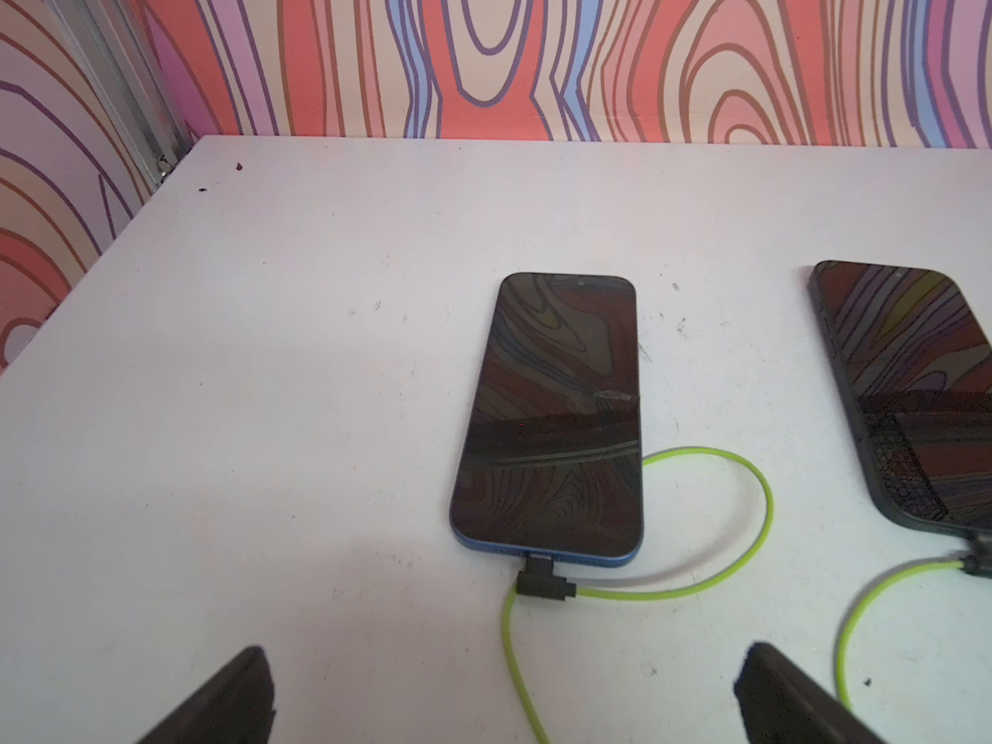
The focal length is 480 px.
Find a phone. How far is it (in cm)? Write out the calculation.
Pixel: (549, 473)
Opposite edges: (473, 403), (639, 425)
Size in the image = sqrt((639 - 473)^2 + (425 - 403)^2) = 167 px
Physical size ≈ 7.1 cm
Depth = focal length * physical size / size in the image = 480 * 7.1 / 167 = 20.4 cm
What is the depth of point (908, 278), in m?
0.26
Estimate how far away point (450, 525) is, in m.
0.18
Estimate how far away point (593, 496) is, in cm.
18.3
